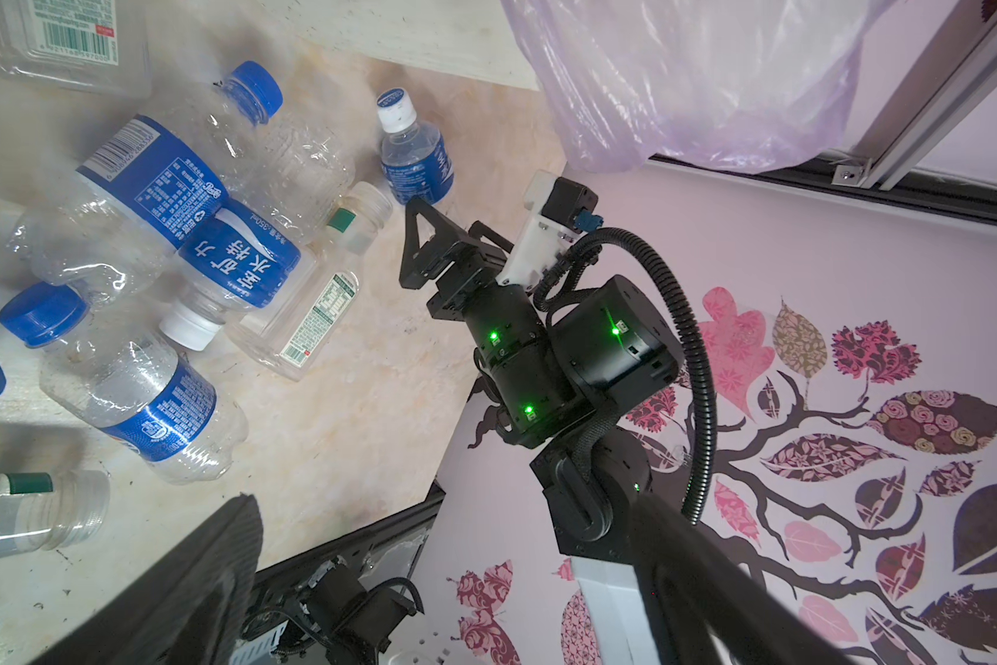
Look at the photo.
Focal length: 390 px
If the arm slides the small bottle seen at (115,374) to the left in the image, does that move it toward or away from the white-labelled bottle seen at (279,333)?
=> away from
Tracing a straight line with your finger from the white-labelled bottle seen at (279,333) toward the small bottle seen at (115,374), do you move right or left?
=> left
